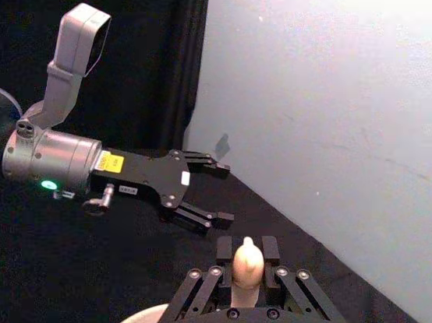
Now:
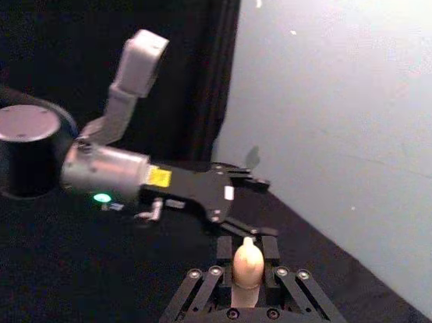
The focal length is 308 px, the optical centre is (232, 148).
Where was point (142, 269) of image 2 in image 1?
[99, 260]
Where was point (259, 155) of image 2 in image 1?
[228, 143]
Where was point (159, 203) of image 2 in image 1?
[110, 189]
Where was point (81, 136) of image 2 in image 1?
[22, 119]
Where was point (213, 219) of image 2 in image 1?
[167, 204]
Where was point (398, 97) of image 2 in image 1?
[359, 83]
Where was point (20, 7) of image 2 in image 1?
out of view
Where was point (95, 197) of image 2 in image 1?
[43, 184]
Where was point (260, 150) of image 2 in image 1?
[230, 138]
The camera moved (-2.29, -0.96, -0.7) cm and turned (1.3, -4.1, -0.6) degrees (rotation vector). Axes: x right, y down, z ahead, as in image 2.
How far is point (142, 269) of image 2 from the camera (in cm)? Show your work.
Same point in image 1: (99, 260)
Lens distortion: small
With the camera's turn undone = (99, 260) rotated by (-1.3, 4.1, 0.6) degrees = (122, 263)
Parallax in x = 122 - 142 = -20 px
Pixels from centre = 122 - 232 = -110 px
Depth = (focal length * move right - pixels from centre * move ahead) / parallax = (308 * (-2.29) - (-110) * (-0.7)) / (-20) = (-705.32 - 77) / (-20) = -782.32 / (-20) = 39.1 cm
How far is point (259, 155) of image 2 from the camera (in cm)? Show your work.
Same point in image 1: (228, 143)
Lens distortion: small
With the camera's turn undone = (228, 143) rotated by (-1.3, 4.1, 0.6) degrees = (250, 150)
Parallax in x = 250 - 259 = -9 px, too small to triangulate
Depth by eye ≈ 79.2 cm
